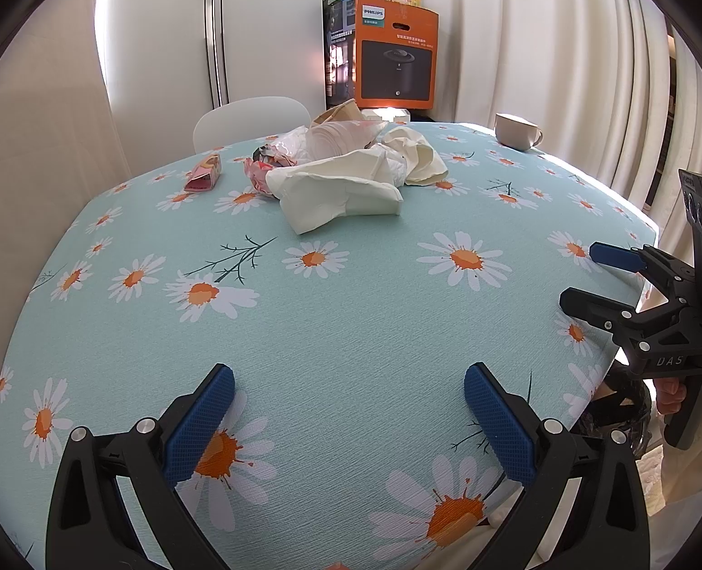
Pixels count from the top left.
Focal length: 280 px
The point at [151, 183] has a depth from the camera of 34.5 cm.
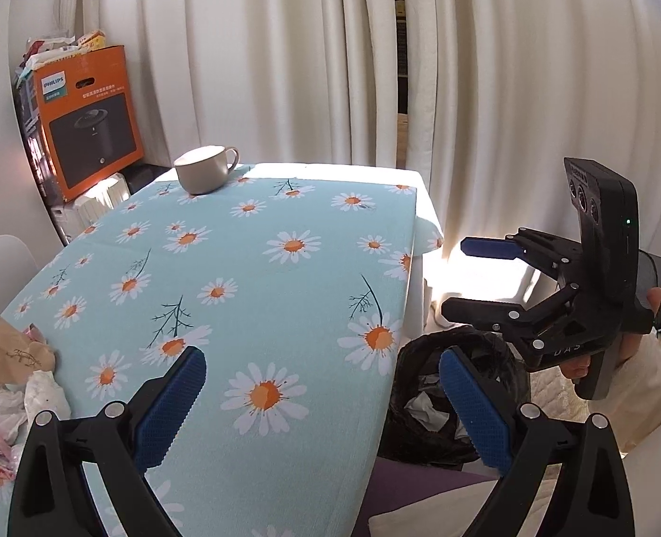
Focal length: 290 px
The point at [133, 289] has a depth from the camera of 29.1 cm.
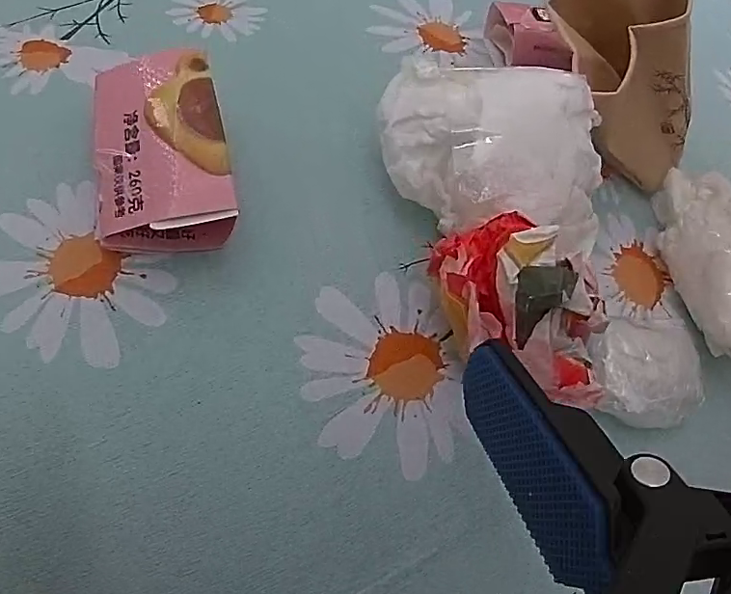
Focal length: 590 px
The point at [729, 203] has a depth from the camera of 20.2 cm.
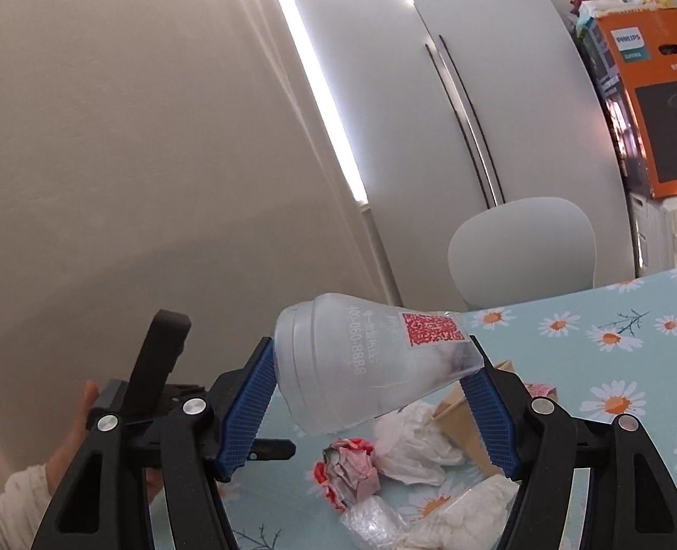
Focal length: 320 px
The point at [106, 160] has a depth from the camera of 40.3 cm.
